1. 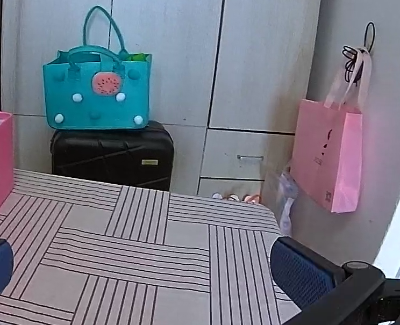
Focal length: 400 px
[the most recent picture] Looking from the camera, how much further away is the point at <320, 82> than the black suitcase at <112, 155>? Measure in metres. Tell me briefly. Something like 0.203 m.
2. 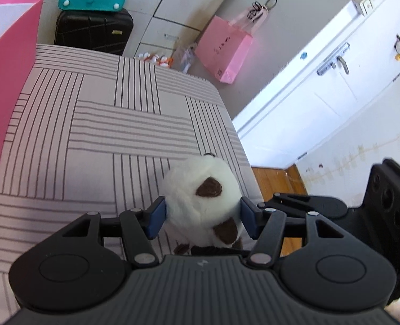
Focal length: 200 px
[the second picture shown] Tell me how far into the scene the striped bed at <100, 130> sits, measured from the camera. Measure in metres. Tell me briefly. 0.215 m, roughly.
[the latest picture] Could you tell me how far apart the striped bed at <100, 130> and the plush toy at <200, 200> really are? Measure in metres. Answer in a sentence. I get 0.158 m.
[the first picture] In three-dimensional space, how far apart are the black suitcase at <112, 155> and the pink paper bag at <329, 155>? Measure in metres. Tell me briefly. About 0.594 m.
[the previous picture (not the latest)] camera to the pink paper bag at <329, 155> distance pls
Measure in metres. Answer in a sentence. Its depth is about 1.042 m.
